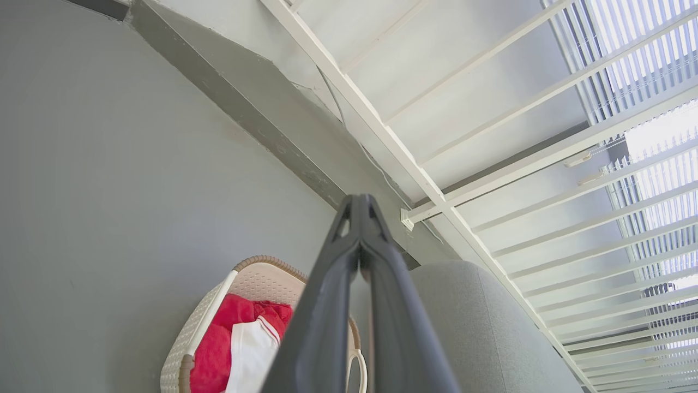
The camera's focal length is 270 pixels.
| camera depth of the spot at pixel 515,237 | 44.7 in |
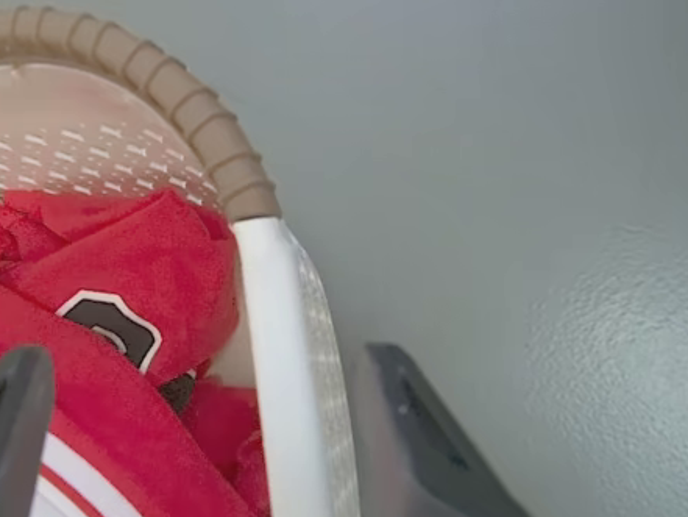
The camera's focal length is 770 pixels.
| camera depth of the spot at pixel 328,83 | 11.2 in |
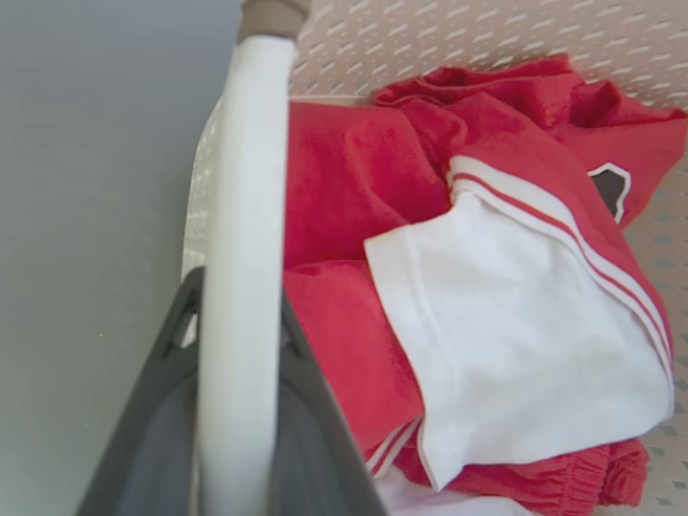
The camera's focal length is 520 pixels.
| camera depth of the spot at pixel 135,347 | 8.3 in |
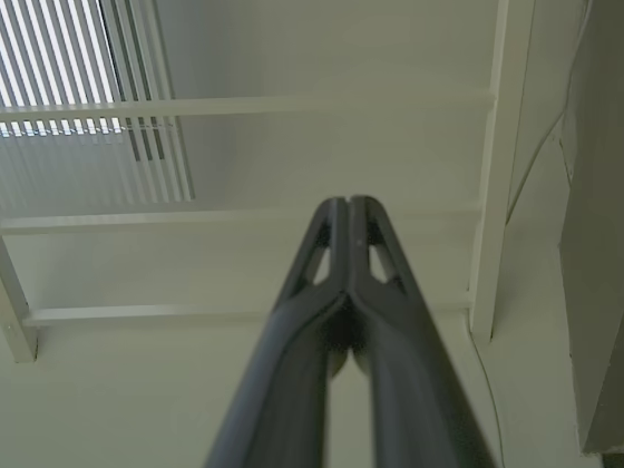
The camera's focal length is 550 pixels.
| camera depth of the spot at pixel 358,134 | 41.4 in |
